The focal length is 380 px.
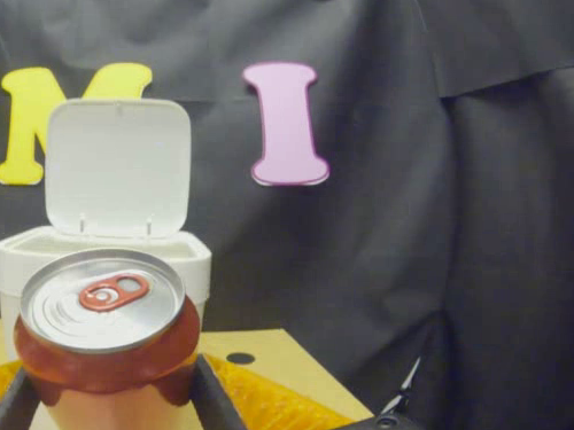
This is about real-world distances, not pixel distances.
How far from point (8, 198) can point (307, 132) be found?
642mm

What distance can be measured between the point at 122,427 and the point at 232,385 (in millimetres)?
42

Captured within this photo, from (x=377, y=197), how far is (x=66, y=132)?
647 millimetres

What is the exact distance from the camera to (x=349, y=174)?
794 millimetres

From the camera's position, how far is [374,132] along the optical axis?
0.81 metres

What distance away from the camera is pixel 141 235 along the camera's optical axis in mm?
433

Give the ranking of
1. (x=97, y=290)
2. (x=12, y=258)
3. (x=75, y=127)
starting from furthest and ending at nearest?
(x=75, y=127)
(x=12, y=258)
(x=97, y=290)

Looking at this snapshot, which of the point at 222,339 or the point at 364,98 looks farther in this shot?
the point at 364,98

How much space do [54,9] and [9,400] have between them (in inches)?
36.03

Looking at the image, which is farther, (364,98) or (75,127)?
(364,98)

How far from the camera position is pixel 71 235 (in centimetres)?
39.2

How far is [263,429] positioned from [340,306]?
29.40 inches

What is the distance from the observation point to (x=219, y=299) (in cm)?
73.5

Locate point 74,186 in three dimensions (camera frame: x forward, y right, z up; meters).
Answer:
(0.396, -0.259, 0.040)

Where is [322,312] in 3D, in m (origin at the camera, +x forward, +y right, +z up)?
(0.803, 0.093, -0.238)

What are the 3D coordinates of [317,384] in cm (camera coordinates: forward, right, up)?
(55.8, 8.1, -30.8)

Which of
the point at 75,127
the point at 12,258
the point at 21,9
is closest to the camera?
the point at 12,258

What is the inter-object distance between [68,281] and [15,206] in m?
0.68

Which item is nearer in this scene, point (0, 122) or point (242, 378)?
point (242, 378)

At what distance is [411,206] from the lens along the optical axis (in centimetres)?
82.9

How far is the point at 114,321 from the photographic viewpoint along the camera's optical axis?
0.10m

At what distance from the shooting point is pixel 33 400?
9.7 centimetres

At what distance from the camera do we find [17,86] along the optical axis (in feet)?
1.91
